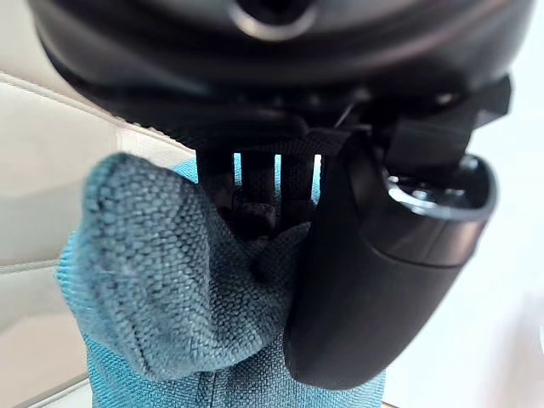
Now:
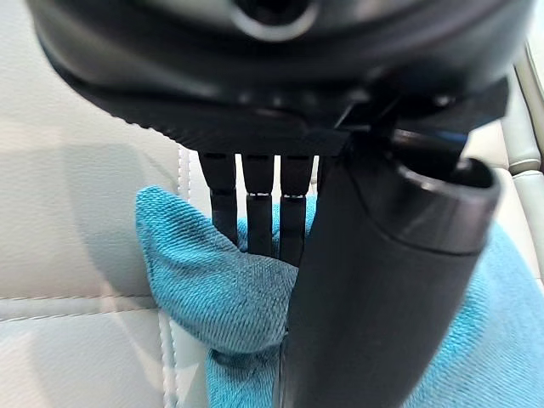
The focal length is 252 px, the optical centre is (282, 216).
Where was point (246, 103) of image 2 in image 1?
on the gripper
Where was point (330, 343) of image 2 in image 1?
on the gripper
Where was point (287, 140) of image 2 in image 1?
on the gripper
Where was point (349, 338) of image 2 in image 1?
on the gripper
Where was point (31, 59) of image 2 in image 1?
out of view
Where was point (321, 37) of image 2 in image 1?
on the gripper
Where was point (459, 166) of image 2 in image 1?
on the gripper
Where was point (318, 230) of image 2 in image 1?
on the gripper
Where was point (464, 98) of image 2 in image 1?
on the gripper
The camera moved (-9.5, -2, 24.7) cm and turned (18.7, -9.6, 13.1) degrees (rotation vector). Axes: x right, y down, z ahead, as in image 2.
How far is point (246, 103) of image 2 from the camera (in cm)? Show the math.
Match in image 1: it moves with the camera, so can't triangulate
Estimated depth ≈ 5.1 cm
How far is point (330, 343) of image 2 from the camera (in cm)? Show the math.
Match in image 1: it moves with the camera, so can't triangulate
Estimated depth ≈ 6.2 cm
